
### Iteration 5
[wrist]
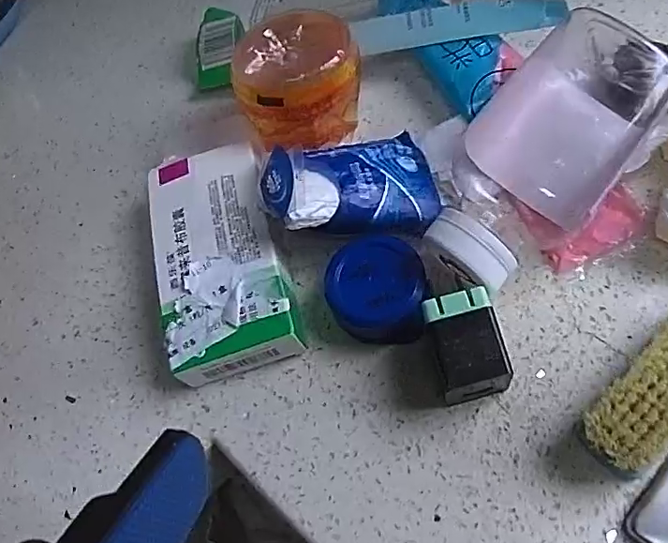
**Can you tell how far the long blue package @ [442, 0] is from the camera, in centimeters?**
28.5

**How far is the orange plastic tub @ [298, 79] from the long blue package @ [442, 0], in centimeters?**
10.5


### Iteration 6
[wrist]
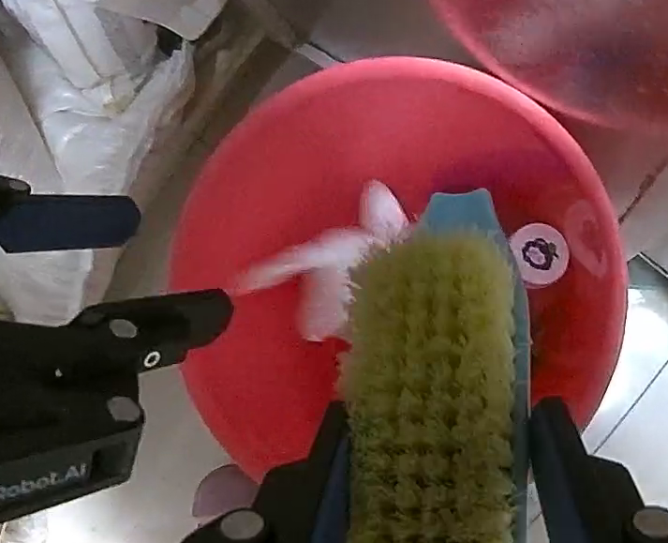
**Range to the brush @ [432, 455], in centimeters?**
9.6

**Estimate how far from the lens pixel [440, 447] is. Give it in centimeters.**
9.6

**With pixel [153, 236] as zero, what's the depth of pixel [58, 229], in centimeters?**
-42.2


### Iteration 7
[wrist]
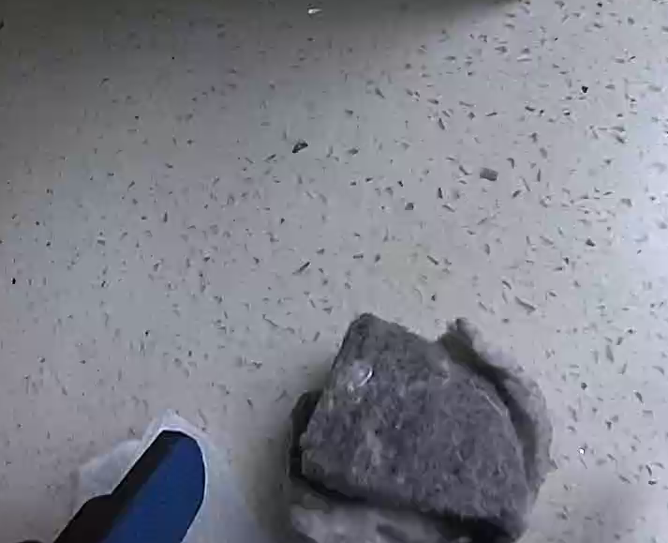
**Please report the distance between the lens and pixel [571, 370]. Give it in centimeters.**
12.1

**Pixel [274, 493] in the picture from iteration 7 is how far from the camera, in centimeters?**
13.3

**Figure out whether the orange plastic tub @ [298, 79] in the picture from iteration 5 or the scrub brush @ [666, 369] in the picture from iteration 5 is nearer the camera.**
scrub brush

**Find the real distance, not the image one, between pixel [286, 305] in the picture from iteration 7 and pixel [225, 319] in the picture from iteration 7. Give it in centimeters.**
1.7

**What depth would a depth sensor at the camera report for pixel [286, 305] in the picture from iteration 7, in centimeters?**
14.3

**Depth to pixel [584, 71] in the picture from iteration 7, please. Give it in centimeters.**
13.6

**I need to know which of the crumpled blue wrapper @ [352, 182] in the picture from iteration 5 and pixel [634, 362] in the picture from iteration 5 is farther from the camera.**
crumpled blue wrapper @ [352, 182] in the picture from iteration 5

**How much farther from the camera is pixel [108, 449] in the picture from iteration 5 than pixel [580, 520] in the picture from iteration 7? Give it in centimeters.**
13.1

